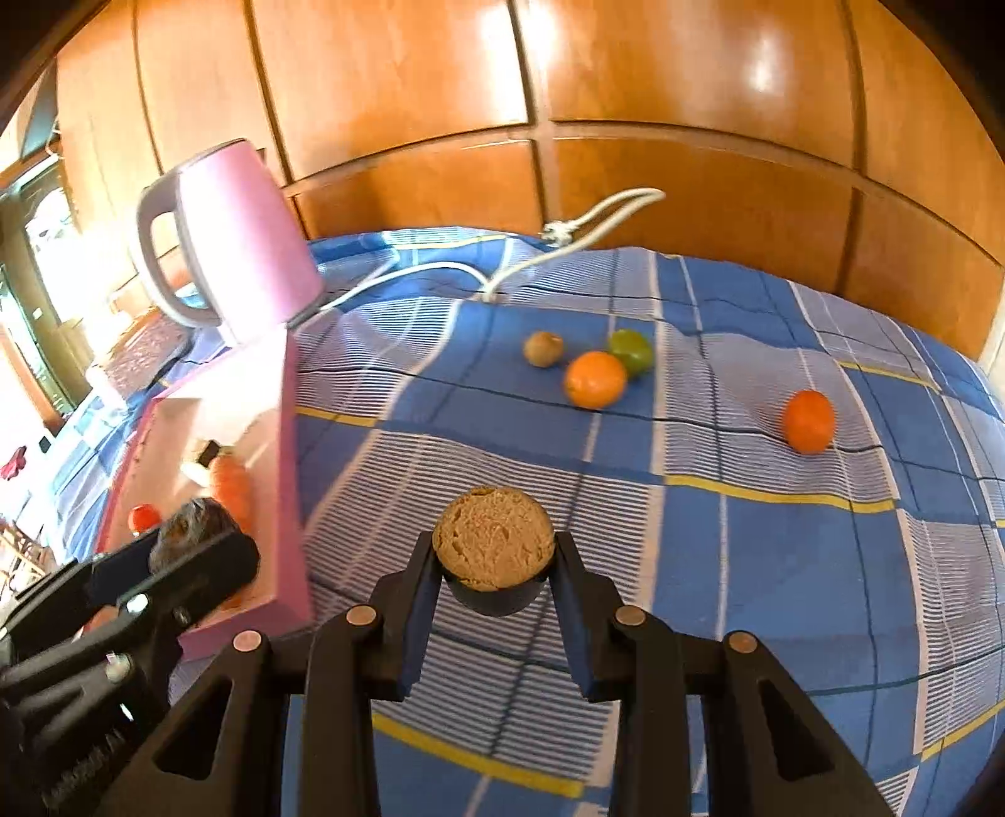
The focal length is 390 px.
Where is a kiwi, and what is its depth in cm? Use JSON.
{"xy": [543, 347], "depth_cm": 26.0}
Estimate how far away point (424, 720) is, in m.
0.121
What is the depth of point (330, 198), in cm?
45.0
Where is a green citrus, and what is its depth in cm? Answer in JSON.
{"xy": [631, 352], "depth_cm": 23.5}
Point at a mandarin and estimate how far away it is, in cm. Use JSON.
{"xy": [809, 420], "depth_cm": 17.0}
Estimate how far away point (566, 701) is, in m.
0.121
